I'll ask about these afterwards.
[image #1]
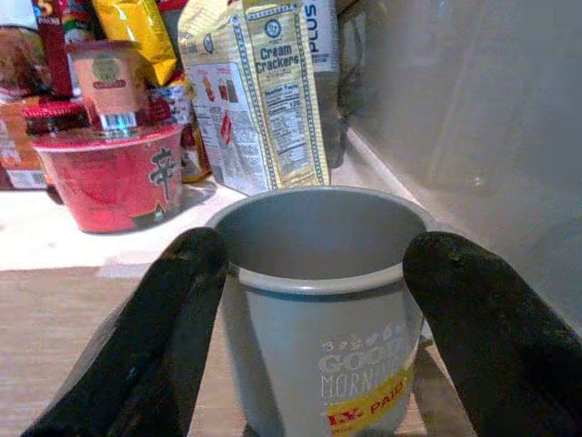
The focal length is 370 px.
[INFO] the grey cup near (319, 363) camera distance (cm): 11
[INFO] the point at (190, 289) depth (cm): 7
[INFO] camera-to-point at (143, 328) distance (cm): 6
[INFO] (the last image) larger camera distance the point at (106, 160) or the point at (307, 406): point at (106, 160)
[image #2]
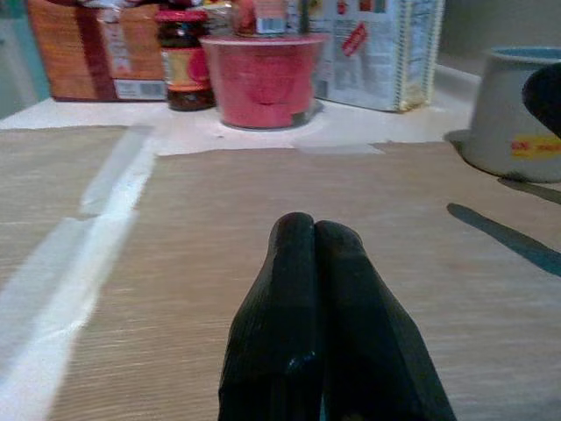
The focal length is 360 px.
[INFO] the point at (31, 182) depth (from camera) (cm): 26
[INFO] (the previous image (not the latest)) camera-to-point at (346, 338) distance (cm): 10
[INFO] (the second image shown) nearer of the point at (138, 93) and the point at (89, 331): point at (89, 331)
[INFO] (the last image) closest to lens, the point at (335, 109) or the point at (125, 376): point at (125, 376)
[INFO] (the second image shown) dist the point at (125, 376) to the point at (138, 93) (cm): 43
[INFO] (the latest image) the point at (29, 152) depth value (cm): 31
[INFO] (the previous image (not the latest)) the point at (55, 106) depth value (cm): 39
